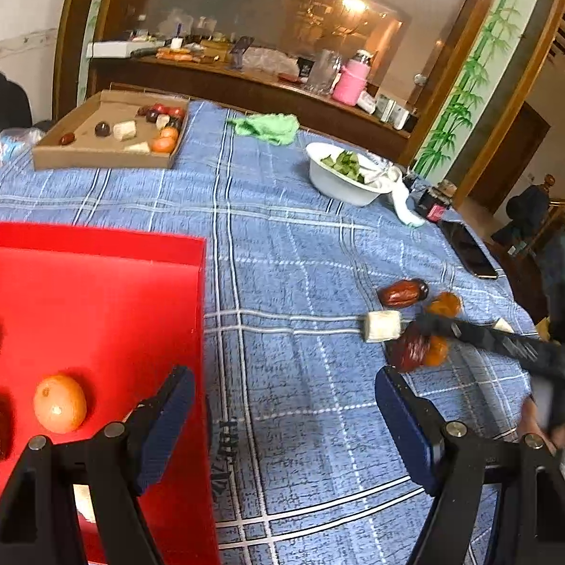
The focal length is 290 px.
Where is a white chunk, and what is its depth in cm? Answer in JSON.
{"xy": [382, 326], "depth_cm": 25.3}
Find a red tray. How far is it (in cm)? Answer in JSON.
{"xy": [96, 242], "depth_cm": 21.1}
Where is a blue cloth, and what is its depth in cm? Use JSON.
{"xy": [287, 237], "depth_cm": 32.8}
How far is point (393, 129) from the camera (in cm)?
76.1
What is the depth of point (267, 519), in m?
0.138
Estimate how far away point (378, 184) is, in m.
0.450
